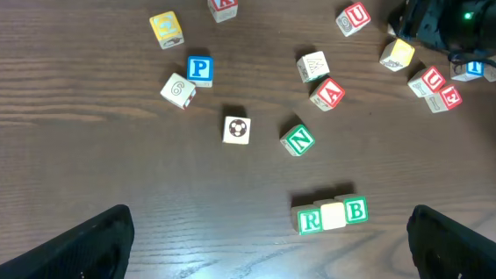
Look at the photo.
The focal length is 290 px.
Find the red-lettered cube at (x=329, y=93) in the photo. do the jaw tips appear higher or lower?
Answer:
The jaw tips are lower in the photo.
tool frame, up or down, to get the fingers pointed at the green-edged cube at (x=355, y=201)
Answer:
For pointing at the green-edged cube at (x=355, y=201), the required vertical shift in the gripper's own frame is down.
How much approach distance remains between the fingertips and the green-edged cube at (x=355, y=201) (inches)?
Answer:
Around 8.1 inches to go.
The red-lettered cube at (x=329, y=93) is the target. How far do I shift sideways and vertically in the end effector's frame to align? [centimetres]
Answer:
The alignment correction needed for the red-lettered cube at (x=329, y=93) in the tool frame is 7.9 centimetres to the right and 5.7 centimetres down.
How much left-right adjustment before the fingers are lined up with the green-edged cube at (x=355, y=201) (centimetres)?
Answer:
Best guess: 10.9 centimetres to the right.
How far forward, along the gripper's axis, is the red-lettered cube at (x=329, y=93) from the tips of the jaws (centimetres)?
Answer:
27.5 centimetres or so.
